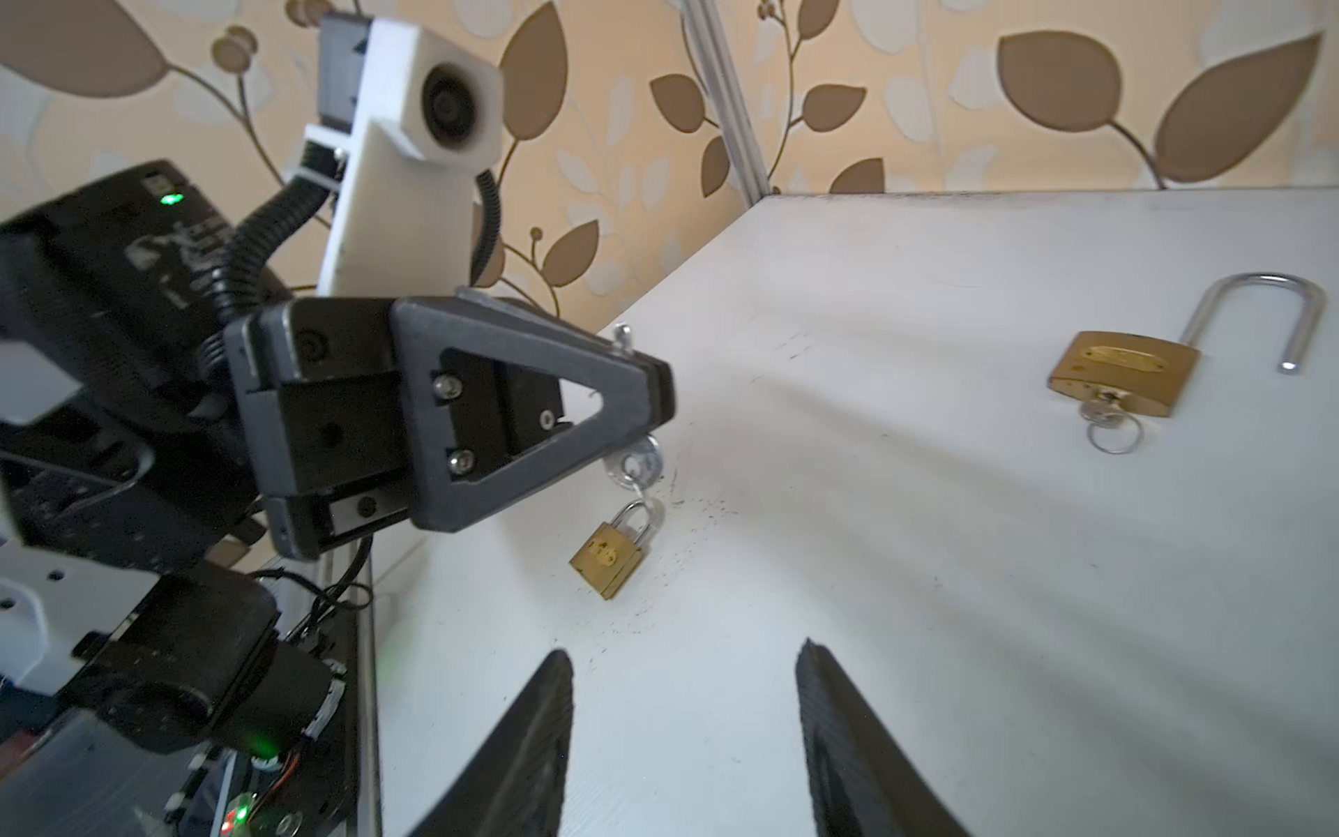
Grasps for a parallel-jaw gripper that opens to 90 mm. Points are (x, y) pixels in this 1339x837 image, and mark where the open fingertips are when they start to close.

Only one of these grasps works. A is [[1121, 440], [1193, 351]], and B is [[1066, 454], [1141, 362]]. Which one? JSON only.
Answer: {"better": "A", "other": "finger_hits_object"}

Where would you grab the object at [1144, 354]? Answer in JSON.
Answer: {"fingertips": [[1040, 375], [1207, 391]]}

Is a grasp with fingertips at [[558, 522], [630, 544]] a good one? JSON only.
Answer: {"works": false, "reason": "finger_hits_object"}

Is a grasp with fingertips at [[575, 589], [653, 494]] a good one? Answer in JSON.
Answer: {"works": true}

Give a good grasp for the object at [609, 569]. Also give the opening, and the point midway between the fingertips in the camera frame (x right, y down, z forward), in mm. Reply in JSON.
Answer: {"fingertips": [[576, 543], [659, 568]], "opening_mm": 88, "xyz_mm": [-54, 106, 355]}

